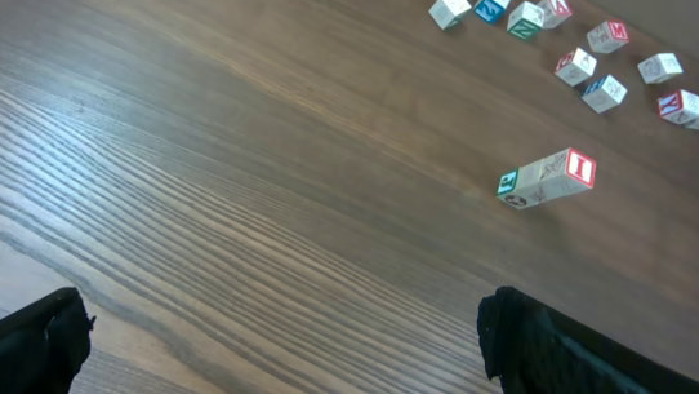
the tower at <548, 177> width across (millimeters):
40
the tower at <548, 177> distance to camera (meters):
0.384
